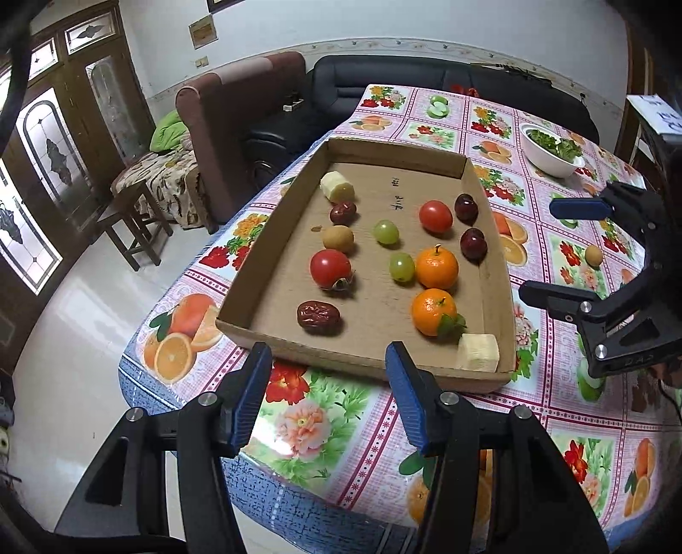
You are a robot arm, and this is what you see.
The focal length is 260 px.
the wrinkled date located at <319, 317> depth from viewpoint = 18.6 cm.
closer: the tan round fruit located at <338, 239> or the table located at <324, 422> = The table.
the shallow cardboard tray located at <273, 239> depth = 24.1 cm.
